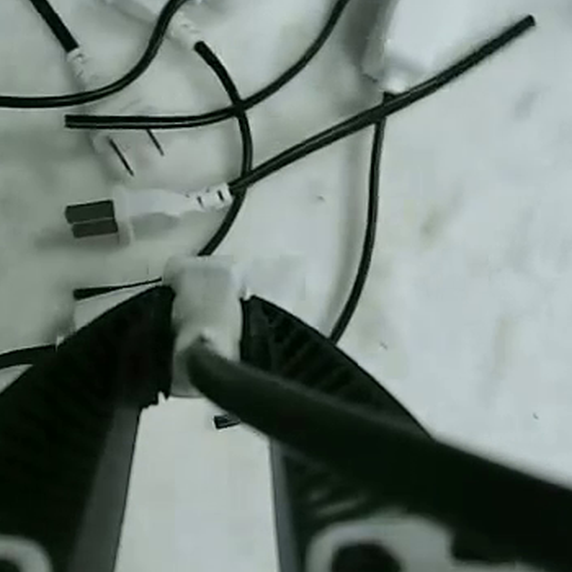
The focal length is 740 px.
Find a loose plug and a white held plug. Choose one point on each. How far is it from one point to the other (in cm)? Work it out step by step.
Loose plug: at (133, 218), depth ≈ 23.7 cm
White held plug: at (203, 280), depth ≈ 13.7 cm
Difference in the image plane ≈ 2.7 cm
Depth difference = 23.7 - 13.7 = 10.0 cm
Total distance = √(difference in the image plane² + depth difference²) = √(2.7² + 10.0²) = 10.4 cm
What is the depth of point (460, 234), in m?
0.246
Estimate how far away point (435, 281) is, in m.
0.242
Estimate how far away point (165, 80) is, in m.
0.269
